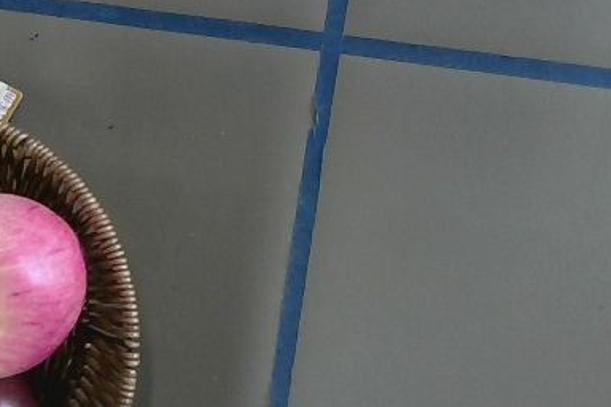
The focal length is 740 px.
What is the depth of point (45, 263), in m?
0.32
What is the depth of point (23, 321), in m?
0.31
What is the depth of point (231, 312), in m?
0.38
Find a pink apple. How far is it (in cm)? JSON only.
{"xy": [15, 263], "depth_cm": 31.0}
